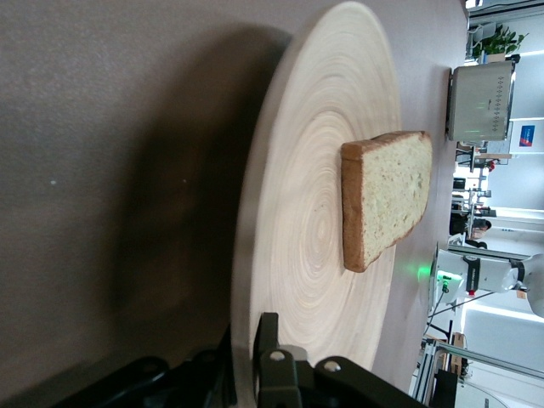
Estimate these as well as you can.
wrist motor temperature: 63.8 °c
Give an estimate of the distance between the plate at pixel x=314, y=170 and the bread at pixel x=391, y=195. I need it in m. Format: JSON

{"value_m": 0.111}

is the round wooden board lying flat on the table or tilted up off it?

it's tilted, with one side raised off the table.

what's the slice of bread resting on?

a round wooden plate

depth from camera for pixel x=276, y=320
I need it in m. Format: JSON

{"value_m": 0.153}

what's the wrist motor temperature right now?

the wrist motor is at 63.8 °c.

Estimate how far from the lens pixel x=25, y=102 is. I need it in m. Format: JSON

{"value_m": 0.096}

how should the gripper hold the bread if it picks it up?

grip it gently by the crust so the soft middle doesn't get squashed.

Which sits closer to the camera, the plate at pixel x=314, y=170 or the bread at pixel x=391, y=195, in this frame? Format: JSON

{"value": "plate"}

